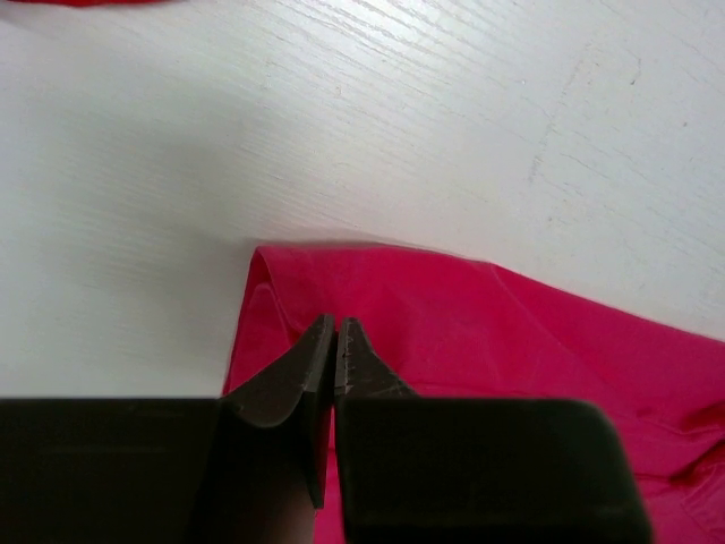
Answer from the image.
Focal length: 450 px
Pixel 508,129 lies at roughly 20.6 cm from the camera.
A straight line from pixel 304,432 to pixel 508,129 would be 18.0 cm long.
Of pixel 386,56 and pixel 304,432, the more distant from the viewpoint is pixel 386,56.
The camera sees pixel 178,61 at a depth of 16.6 cm.
Pixel 562,104 is at a depth of 20.5 cm.
Pixel 538,336 appears at a camera distance of 25.7 cm.
